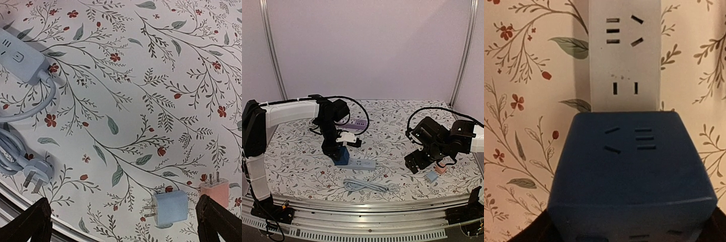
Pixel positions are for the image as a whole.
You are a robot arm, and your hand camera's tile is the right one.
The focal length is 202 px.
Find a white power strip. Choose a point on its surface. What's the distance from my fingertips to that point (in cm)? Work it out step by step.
Where the fingertips would meet: at (631, 203), depth: about 9.3 cm
White power strip: at (625, 36), depth: about 11.5 cm
Forward = object depth - fingertip depth = 11.5 - 9.3 = 2.2 cm
Right of the fingertips: about -0.4 cm
Down from the fingertips: about -8.9 cm
Straight-line distance = sqrt(forward^2 + right^2 + down^2) = sqrt(2.2^2 + (-0.4)^2 + (-8.9)^2) = 9.2 cm
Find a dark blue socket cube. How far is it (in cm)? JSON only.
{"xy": [632, 178], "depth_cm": 6.6}
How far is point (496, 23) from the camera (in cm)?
13.1
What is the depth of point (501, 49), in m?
0.137
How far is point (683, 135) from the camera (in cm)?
8.9
